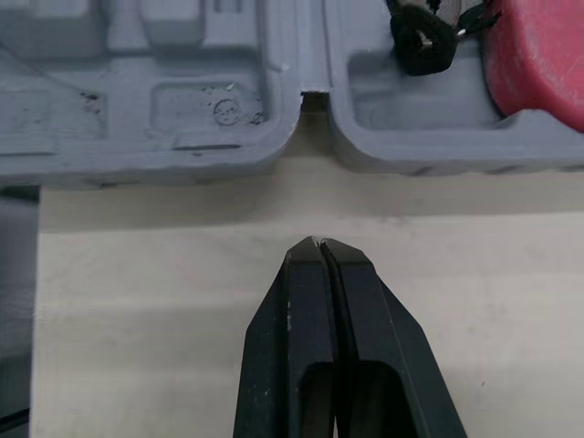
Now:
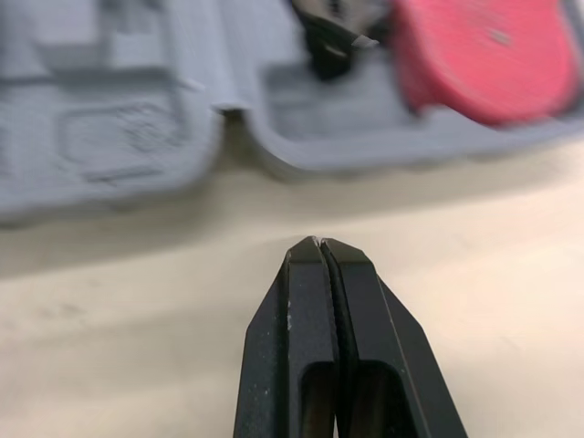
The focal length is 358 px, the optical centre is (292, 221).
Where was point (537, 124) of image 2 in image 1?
out of view
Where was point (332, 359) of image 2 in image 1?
on the gripper
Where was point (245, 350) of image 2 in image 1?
on the gripper
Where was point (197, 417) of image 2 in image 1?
[477, 322]
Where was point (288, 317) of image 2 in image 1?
on the gripper
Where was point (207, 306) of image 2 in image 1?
[489, 230]
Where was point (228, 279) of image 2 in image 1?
[508, 210]
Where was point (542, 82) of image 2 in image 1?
out of view
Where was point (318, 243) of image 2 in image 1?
on the gripper
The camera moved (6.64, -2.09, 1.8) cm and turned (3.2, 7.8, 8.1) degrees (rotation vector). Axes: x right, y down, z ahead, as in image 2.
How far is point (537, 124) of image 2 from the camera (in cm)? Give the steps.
Same point in image 1: out of view, so can't triangulate
Depth ~ 11.7 cm
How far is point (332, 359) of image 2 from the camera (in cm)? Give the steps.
Same point in image 1: it moves with the camera, so can't triangulate
Depth ~ 5.7 cm
